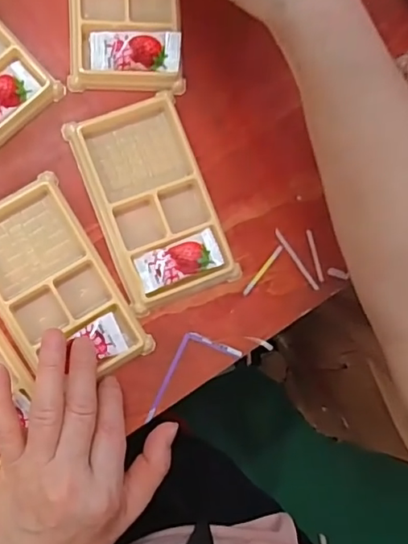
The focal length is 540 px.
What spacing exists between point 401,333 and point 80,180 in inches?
8.71

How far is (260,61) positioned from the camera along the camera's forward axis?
0.42 metres

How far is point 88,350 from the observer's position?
0.33 meters

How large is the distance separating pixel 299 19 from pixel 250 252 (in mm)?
148

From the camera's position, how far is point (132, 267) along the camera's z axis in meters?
0.36

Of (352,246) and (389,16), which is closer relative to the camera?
(352,246)

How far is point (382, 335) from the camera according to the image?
347mm

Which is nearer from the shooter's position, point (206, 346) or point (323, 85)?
point (323, 85)

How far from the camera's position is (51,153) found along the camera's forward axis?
1.198ft

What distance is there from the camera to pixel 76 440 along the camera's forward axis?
11.74 inches

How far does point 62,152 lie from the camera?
366mm

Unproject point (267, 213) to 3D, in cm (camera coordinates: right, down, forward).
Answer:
(4.2, -4.0, 40.6)

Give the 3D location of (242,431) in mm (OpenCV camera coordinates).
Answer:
(72, 323, 1091)

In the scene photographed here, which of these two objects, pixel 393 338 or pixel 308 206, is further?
pixel 308 206

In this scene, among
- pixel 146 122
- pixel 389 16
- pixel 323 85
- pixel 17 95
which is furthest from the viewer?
pixel 389 16

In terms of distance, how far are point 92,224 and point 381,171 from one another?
0.18 m

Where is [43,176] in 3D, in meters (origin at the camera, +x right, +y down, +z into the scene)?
(-0.109, -0.063, 0.357)

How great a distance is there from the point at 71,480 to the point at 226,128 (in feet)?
0.86

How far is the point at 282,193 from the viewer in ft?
1.35

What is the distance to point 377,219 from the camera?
12.87 inches

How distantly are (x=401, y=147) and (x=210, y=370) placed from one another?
0.581 feet

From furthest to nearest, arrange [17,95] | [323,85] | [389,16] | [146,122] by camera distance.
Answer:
[389,16] > [146,122] > [17,95] > [323,85]

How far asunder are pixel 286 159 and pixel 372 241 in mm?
109
